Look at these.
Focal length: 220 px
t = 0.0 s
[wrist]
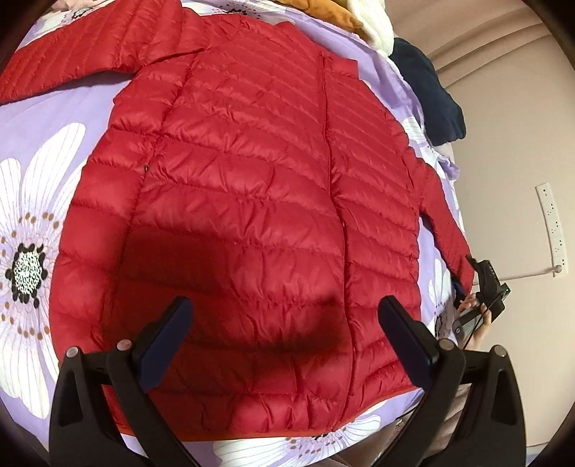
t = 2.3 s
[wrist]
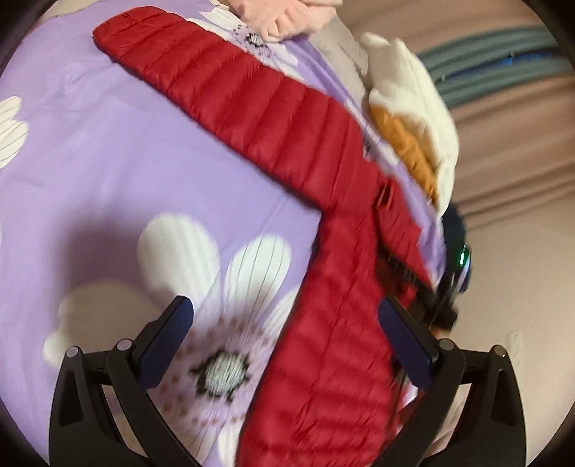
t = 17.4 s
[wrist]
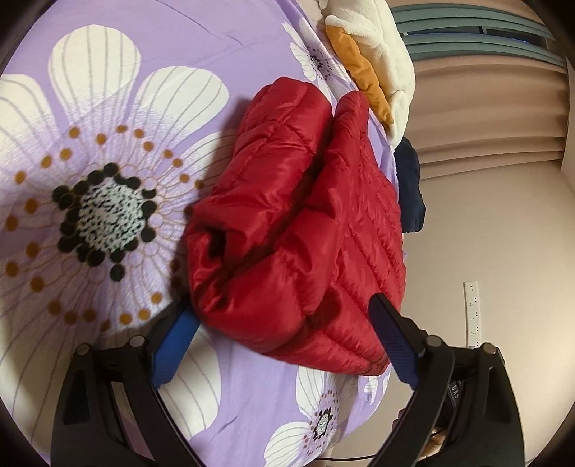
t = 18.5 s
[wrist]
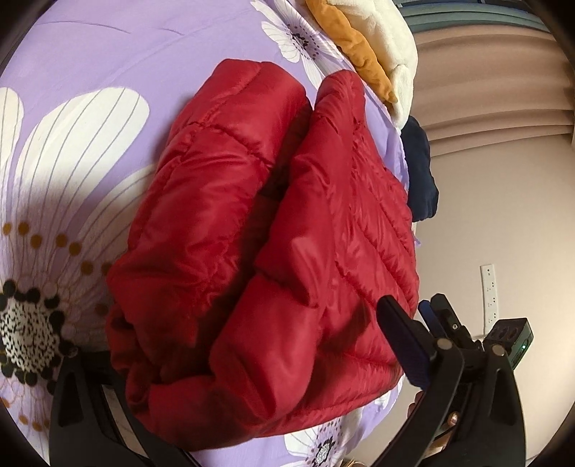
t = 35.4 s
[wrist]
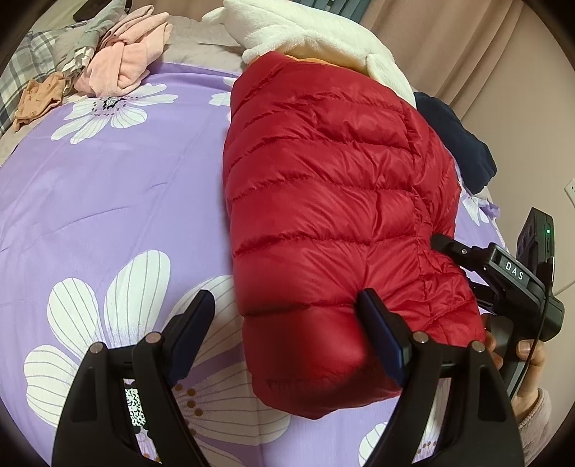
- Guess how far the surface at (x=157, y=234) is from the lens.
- Around 17.7 centimetres.
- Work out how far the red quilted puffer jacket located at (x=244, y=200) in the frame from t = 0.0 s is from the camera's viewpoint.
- Around 16.7 centimetres.
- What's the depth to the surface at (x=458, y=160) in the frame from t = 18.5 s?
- Around 117.7 centimetres.
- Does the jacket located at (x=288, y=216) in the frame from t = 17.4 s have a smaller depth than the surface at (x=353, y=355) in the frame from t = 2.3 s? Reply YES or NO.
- YES.
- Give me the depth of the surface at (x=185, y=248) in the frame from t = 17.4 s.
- Around 12.5 centimetres.
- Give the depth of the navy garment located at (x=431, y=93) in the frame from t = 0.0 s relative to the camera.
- Around 43.1 centimetres.
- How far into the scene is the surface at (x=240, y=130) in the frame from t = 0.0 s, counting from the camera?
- Around 18.4 centimetres.
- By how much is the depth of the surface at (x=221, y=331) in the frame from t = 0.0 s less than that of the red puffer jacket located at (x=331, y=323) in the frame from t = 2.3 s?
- 10.6 centimetres.
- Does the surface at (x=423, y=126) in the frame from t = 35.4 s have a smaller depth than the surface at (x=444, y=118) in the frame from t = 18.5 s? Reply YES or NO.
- YES.
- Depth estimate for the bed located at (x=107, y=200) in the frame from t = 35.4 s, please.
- Around 17.4 centimetres.
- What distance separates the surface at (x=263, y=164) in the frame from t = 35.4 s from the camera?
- Around 12.3 centimetres.
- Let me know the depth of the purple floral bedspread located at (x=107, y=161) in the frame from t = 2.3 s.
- Around 12.3 centimetres.
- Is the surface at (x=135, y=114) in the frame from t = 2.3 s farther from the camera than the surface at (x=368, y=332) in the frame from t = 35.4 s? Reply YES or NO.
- YES.
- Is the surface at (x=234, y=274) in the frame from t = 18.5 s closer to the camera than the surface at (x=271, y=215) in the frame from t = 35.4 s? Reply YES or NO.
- YES.
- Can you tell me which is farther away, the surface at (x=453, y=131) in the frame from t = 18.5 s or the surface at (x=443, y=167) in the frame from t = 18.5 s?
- The surface at (x=443, y=167) in the frame from t = 18.5 s.
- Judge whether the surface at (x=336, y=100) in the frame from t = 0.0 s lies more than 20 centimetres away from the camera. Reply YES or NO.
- YES.
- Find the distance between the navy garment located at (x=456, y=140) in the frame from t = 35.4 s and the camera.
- Around 42.6 centimetres.
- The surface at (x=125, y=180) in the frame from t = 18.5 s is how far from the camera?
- Around 9.5 centimetres.
